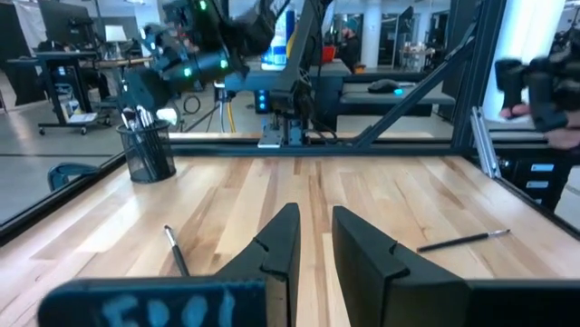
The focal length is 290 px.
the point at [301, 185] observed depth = 0.51 meters
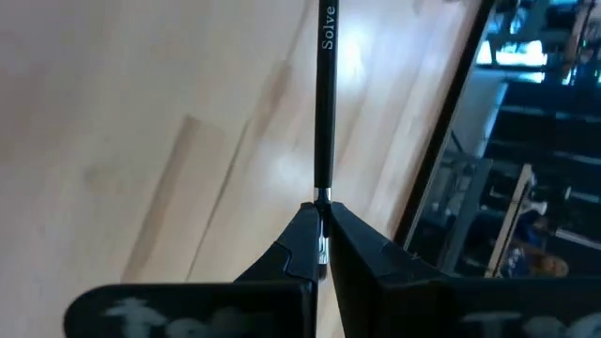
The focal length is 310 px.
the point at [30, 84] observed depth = 0.12 meters
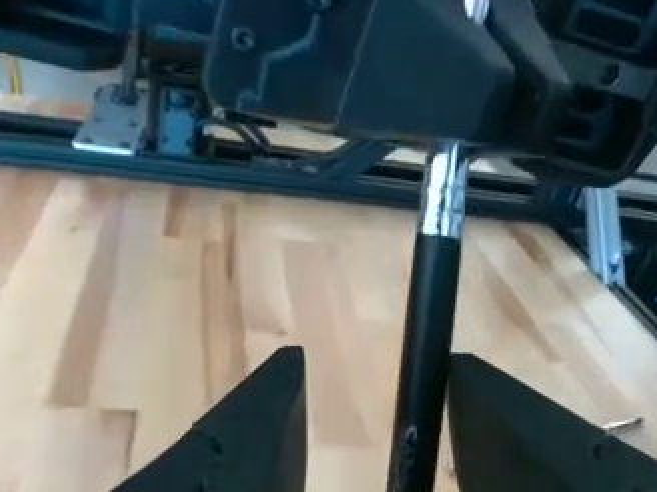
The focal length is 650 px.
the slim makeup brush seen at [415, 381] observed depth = 0.10 meters
